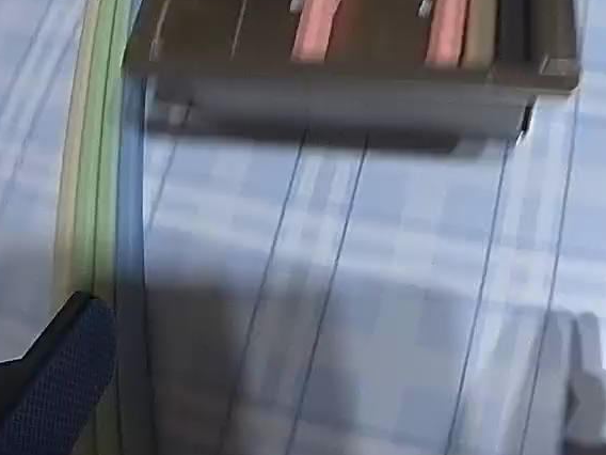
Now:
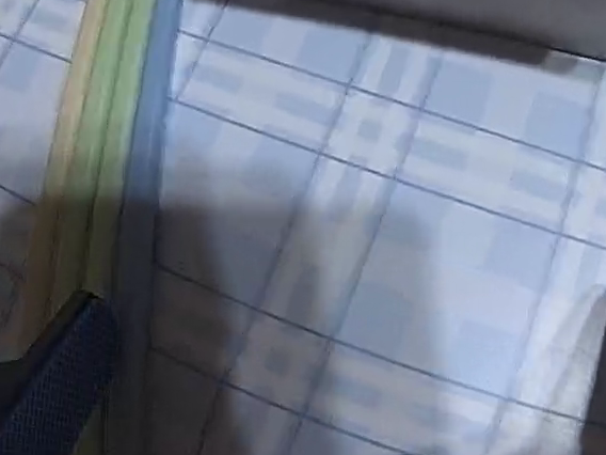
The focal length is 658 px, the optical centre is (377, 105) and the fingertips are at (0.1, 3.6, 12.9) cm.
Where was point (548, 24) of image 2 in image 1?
[453, 120]
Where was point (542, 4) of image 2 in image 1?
[443, 109]
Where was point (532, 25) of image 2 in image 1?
[440, 122]
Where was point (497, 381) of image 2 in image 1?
[440, 435]
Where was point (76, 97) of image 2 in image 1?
[67, 229]
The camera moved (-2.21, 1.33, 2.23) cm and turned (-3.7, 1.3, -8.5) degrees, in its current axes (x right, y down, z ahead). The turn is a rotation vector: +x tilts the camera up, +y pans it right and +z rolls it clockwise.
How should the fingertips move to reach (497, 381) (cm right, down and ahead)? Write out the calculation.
Same point in image 1: (440, 435)
Lens distortion: noticeable, but triangulation still works here
Without the rotation = (440, 435) rotated by (3.7, -1.3, 8.5) degrees = (379, 388)
Parallax in x = 379 - 497 = -118 px
Pixels from centre = 379 - 377 = 2 px
Depth = (focal length * move right - pixels from centre * move ahead) / parallax = (658 * (-2.21) - 2 * 2.23) / (-118) = (-1454.18 - 4.46) / (-118) = -1458.64 / (-118) = 12.4 cm
Right of the camera ≈ 2.4 cm
Down from the camera ≈ 5.6 cm
Offset = (right, down, depth) - fingertips = (2.4, 5.6, 12.4) - (0.1, 3.6, 12.9) = (2.3, 2.0, -0.5) cm
Is that point where the fingertips would close? maybe
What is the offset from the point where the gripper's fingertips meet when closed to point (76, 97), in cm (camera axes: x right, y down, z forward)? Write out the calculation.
Same point in image 1: (67, 229)
Lens distortion: too large to triangulate
Depth ≈ 13.5 cm
Right of the camera ≈ -6.7 cm
Down from the camera ≈ -0.2 cm
Offset = (right, down, depth) - fingertips = (-6.7, -0.2, 13.5) - (0.1, 3.6, 12.9) = (-6.8, -3.8, 0.6) cm
Is that point where the fingertips would close? no
